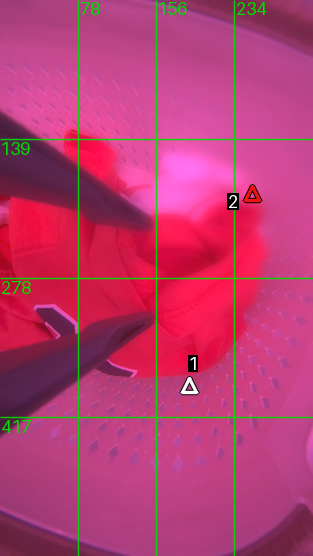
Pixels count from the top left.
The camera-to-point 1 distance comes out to 16.3 cm.
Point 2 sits 18.2 cm from the camera.
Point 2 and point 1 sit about 16.6 cm from each other.
